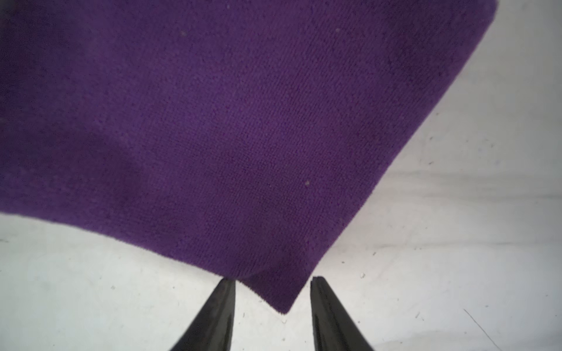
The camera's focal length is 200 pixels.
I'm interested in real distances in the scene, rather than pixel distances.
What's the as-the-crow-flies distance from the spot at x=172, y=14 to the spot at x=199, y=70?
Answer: 18 mm
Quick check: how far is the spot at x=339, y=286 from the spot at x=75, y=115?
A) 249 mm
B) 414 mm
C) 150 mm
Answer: C) 150 mm
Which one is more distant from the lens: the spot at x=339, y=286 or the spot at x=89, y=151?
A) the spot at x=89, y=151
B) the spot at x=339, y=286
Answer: B) the spot at x=339, y=286
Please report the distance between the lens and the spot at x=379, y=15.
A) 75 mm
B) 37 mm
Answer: A) 75 mm
